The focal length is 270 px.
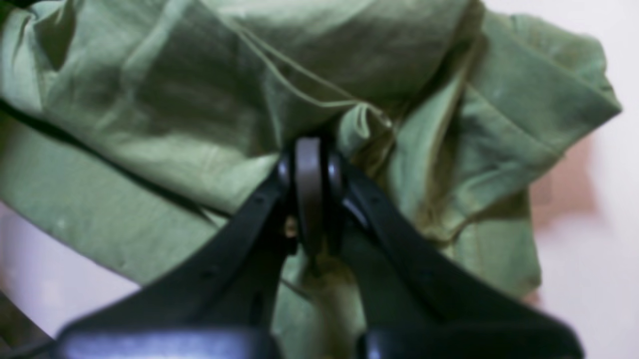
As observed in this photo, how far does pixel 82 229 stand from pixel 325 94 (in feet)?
0.442

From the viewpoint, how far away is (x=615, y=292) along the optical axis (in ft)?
0.353

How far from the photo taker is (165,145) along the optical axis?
120 millimetres

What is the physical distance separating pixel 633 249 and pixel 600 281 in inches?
0.73

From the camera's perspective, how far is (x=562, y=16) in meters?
0.117

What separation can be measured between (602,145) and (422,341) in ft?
0.433

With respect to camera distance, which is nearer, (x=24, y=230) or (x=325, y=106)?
(x=325, y=106)

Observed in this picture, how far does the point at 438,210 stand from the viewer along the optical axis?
110mm

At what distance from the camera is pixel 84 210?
0.438 ft

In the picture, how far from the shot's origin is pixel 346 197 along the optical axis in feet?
0.297

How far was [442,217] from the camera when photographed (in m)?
0.109

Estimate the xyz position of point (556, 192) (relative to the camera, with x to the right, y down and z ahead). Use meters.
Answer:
(0.098, 0.005, 0.113)

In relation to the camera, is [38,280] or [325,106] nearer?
[325,106]

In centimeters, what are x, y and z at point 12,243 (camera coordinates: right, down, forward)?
(-17.1, 3.5, 14.8)

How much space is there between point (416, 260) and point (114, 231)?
13.9 cm

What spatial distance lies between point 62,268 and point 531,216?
22.7 centimetres

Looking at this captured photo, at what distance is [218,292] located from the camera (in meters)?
0.053

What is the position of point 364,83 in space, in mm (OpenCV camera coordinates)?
(15, -35, 98)

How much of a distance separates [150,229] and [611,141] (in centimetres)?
20.5

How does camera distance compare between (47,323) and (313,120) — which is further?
(47,323)

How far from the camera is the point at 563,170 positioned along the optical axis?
0.371ft
